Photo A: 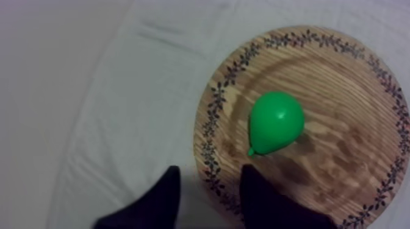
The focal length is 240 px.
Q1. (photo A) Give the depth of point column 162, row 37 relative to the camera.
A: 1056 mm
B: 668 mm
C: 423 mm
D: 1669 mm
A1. C

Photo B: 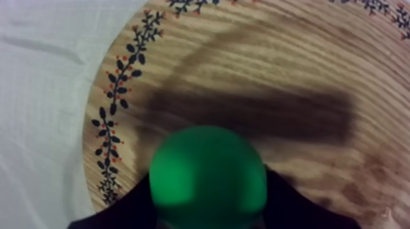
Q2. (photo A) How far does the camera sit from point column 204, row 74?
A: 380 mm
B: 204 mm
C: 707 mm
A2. A

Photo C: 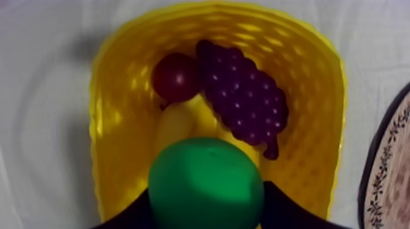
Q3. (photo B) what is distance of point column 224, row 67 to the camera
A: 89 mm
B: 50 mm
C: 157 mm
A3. C

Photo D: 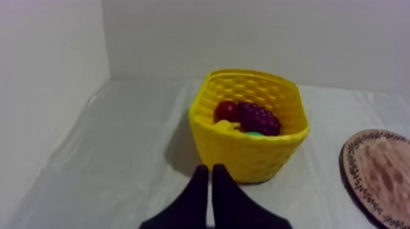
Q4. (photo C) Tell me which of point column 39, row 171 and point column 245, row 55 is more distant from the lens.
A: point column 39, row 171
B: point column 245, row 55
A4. A

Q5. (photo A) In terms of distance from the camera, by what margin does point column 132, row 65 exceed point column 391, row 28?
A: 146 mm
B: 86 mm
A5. A

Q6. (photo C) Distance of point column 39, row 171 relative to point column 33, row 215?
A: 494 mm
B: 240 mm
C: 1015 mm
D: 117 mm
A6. D

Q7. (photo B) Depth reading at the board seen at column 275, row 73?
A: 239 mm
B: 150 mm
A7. B

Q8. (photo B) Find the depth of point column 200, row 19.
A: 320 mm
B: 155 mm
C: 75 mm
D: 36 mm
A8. B

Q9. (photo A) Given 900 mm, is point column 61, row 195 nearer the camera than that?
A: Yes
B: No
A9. A

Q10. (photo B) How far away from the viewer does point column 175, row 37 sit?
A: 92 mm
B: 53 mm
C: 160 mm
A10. C

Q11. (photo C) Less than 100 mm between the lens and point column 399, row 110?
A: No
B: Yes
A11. A

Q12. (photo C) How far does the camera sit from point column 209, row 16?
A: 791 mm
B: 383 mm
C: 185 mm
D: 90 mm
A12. C

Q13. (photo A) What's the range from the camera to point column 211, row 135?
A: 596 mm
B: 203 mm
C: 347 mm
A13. C

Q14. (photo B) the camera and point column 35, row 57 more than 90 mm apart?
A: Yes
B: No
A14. A

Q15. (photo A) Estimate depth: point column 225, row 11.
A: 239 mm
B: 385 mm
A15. B

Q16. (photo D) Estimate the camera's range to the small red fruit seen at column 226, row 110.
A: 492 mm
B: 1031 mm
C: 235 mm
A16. A

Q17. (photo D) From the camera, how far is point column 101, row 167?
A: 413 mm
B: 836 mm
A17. A

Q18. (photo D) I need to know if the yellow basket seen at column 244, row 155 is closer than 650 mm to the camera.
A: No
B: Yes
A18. B

